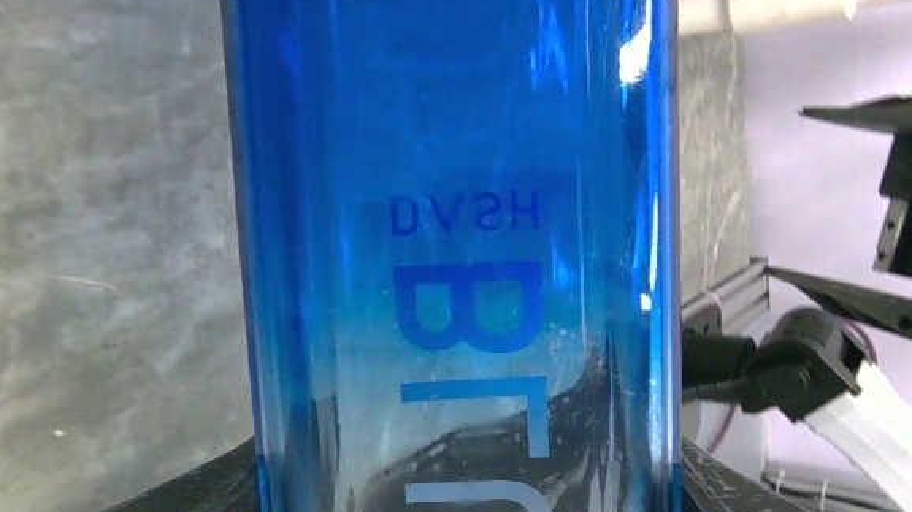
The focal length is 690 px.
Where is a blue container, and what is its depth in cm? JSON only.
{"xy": [451, 76], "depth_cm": 8.5}
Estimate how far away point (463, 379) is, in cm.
9.1
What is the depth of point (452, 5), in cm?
8.4
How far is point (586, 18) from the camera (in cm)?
8.6
